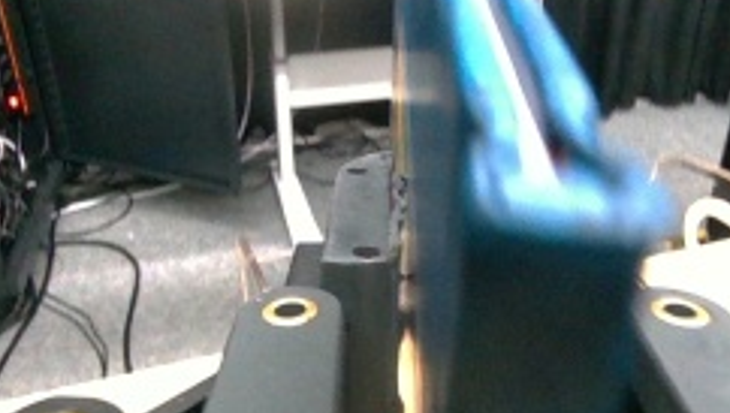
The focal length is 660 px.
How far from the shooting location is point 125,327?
142.1cm

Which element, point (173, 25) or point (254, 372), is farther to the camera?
point (173, 25)

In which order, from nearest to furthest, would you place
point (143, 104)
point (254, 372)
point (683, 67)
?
point (254, 372) → point (143, 104) → point (683, 67)

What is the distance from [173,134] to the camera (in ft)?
5.626

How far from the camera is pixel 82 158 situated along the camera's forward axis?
1.854m

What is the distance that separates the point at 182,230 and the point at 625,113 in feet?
5.548

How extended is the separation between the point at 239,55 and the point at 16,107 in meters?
0.589

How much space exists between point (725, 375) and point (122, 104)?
181.4 cm

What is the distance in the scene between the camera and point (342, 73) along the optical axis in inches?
71.70

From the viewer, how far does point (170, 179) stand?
180.4cm

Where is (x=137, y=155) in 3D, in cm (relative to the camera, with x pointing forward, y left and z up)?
(179.8, 62.1, 14.2)

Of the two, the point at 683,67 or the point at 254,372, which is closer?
the point at 254,372

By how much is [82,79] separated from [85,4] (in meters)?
0.216

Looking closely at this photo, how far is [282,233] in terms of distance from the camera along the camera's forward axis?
67.83 inches

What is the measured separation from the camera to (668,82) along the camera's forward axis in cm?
247.5

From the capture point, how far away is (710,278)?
495 mm

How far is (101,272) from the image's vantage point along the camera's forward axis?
1.586m

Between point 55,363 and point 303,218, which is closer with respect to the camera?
point 55,363

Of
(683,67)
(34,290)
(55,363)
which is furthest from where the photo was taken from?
(683,67)

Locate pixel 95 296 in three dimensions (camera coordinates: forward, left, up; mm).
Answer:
(1513, 613, -204)

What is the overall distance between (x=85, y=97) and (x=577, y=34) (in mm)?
1598

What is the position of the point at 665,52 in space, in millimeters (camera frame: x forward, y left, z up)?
(2422, -1139, 584)

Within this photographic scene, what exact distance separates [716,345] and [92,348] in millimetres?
1459
